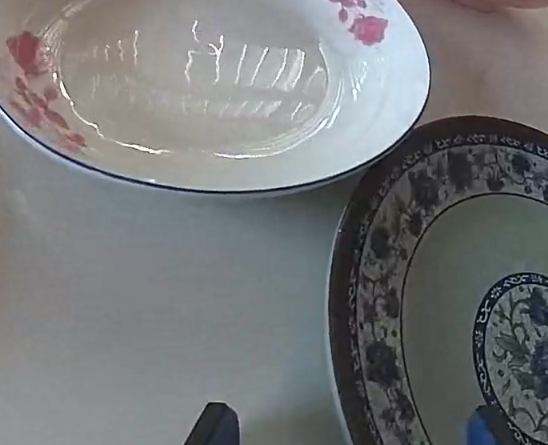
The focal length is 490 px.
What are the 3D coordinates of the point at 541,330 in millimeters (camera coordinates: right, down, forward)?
(101, 40, 164)

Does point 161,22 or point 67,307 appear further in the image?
point 161,22

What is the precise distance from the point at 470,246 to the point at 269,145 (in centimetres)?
8.3

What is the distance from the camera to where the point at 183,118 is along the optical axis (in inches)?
6.91

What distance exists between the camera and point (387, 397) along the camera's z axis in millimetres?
123

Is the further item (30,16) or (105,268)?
(30,16)

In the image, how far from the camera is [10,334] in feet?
0.40

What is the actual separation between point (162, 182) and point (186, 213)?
34 mm

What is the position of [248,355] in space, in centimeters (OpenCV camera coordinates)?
(-0.8, 3.8, 13.7)

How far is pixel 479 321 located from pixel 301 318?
0.06 metres

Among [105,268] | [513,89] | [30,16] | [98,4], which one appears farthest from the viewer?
[513,89]

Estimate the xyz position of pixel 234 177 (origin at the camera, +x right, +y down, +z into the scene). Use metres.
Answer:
(-0.011, -0.013, 0.139)

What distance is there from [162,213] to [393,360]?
84 millimetres

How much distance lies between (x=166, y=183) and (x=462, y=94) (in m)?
0.17

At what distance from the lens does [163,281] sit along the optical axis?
14.2 centimetres

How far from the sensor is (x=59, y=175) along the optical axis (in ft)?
0.50

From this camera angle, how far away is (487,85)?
0.24m

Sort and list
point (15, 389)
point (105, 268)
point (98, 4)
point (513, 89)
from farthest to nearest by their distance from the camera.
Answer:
1. point (513, 89)
2. point (98, 4)
3. point (105, 268)
4. point (15, 389)

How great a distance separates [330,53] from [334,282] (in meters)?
0.13

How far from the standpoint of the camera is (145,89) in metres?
0.18

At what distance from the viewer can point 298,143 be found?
17.9 centimetres

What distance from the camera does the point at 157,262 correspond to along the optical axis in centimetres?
14.5

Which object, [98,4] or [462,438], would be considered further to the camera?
[98,4]
